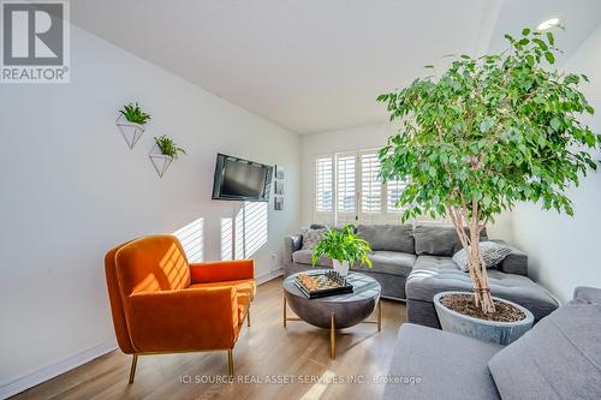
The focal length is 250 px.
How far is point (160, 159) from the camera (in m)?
2.408
